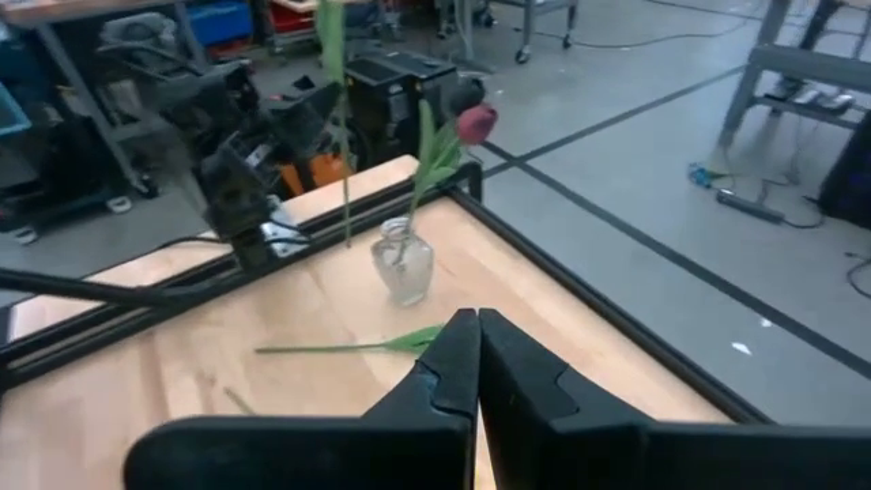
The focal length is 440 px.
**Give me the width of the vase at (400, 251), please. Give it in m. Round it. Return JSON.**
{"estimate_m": 0.08}

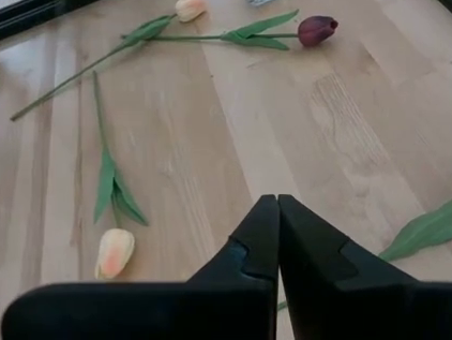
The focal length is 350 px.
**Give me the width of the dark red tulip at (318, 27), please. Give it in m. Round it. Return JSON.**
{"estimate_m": 0.04}

